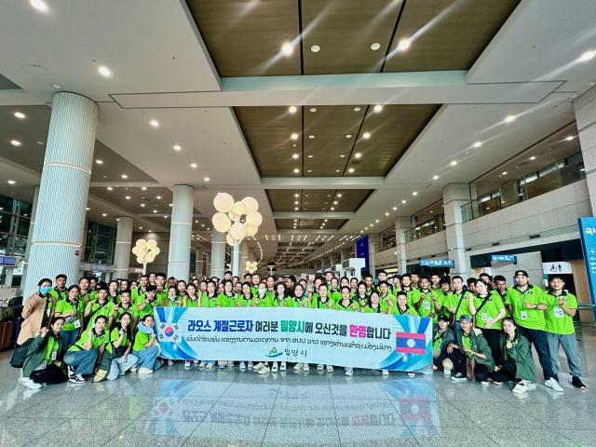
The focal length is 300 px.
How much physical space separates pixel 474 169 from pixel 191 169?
44.1ft

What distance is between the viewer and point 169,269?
1446 cm

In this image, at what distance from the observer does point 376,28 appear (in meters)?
6.45

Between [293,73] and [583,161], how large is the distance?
29.7ft

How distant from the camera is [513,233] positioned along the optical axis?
12.9m

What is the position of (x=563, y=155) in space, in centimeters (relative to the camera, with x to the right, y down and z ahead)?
(950, -245, 1068)

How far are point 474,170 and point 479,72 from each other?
334 inches

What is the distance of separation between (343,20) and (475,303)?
20.5 feet

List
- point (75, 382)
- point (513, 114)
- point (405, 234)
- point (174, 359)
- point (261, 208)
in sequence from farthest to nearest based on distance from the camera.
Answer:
point (405, 234) → point (261, 208) → point (513, 114) → point (174, 359) → point (75, 382)

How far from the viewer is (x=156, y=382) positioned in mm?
4887

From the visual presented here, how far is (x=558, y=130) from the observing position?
10.8 metres

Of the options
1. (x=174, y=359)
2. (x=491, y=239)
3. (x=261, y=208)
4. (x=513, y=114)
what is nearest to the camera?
(x=174, y=359)

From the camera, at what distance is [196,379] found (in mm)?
5035

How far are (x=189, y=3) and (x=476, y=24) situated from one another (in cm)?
591

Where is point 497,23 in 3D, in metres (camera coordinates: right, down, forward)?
(4.20, -4.20, 6.29)

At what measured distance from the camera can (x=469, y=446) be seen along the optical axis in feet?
9.81

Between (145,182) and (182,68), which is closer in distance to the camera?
(182,68)

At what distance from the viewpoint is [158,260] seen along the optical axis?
34938mm

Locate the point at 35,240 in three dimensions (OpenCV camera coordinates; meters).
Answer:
(-6.29, 0.41, 7.17)

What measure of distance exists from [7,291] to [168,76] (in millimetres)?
14043

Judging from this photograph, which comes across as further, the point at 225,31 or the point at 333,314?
the point at 225,31

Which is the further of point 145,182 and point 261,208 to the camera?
point 261,208

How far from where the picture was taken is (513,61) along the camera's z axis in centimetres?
702
